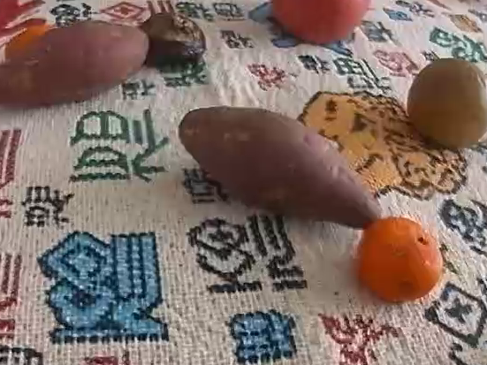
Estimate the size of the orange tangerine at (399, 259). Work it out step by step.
Physical size ~ 3.2 cm
Edge pixels: (399, 216), (399, 303)
Apparent size = 303 - 216 = 87 px
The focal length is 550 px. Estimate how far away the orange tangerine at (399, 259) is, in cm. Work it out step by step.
Distance = focal length * physical size / apparent size = 550 * 3.2 / 87 = 20.2 cm
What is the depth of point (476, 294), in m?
0.205
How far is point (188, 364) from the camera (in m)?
0.175
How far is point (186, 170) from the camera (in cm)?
23.8
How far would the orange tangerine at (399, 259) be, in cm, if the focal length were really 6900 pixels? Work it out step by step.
Distance = focal length * physical size / apparent size = 6900 * 3.2 / 87 = 253.8 cm
